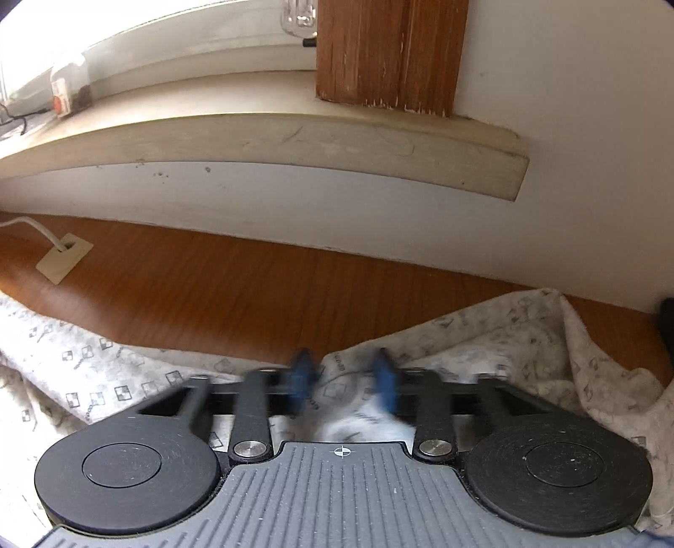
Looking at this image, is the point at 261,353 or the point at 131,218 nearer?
the point at 261,353

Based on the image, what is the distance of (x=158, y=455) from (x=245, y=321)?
0.140 metres

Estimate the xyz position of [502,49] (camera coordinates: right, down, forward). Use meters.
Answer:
(0.078, -0.117, 0.110)

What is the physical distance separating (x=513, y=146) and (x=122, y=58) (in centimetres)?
38.1

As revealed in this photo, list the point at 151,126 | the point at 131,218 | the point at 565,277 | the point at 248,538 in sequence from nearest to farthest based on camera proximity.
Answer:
the point at 248,538, the point at 151,126, the point at 565,277, the point at 131,218

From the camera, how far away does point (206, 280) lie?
0.207 m

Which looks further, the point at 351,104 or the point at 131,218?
the point at 131,218

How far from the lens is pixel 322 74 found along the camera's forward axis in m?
0.135

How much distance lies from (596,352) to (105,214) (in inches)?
17.30

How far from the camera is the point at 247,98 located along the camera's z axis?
154 mm

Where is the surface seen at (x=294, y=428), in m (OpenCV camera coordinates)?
(-0.021, 0.059, 0.117)

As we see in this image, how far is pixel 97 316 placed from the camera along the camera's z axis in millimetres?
176

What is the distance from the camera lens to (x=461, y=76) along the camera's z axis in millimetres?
127

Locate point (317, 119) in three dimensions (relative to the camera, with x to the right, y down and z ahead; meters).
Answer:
(-0.013, -0.075, 0.129)

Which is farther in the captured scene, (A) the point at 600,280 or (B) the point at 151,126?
(A) the point at 600,280

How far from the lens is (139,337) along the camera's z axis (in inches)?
6.68

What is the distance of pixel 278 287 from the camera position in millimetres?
208

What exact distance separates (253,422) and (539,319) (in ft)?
0.570

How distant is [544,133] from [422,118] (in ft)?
0.245

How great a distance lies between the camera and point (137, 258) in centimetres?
21.8

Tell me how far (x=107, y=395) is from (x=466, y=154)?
0.734 feet

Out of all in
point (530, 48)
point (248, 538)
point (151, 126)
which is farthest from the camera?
point (151, 126)

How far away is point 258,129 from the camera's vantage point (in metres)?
0.135
